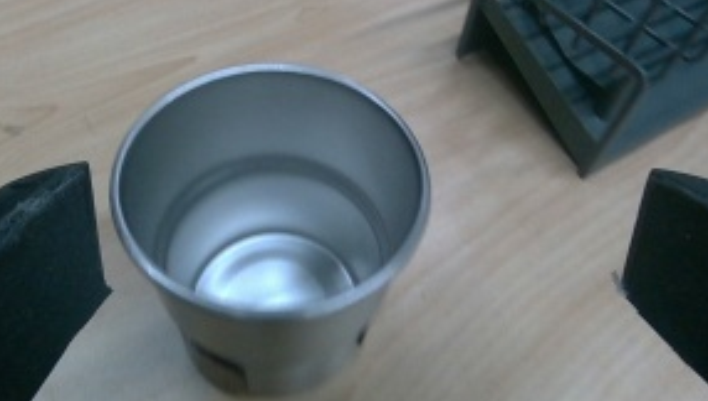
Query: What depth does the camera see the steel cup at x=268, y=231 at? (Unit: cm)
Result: About 21.3 centimetres
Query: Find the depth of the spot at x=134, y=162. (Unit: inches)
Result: About 5.4 inches
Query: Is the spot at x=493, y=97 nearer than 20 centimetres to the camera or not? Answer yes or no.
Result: No
